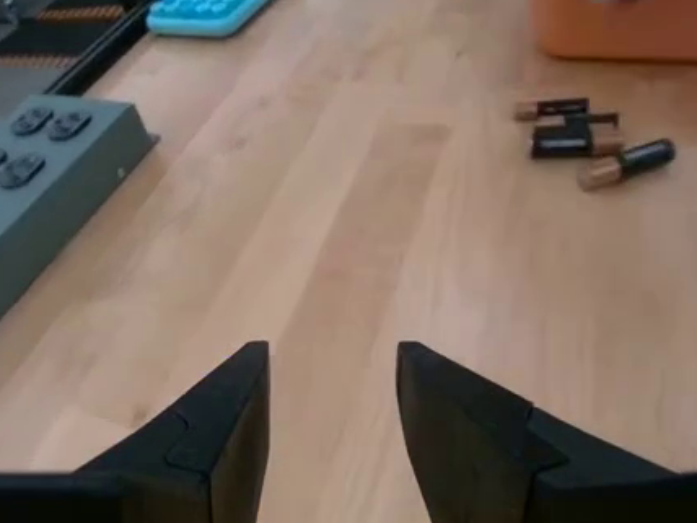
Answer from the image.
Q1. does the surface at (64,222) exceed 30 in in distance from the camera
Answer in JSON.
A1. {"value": false}

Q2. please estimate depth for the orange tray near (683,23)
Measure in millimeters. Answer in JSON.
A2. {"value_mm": 340}

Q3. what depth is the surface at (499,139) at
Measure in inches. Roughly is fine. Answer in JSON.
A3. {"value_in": 14}

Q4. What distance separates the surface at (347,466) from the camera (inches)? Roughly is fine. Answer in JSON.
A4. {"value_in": 9}

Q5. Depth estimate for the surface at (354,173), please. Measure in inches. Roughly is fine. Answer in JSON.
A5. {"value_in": 13}

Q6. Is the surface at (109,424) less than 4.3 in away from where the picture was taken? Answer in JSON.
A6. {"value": false}

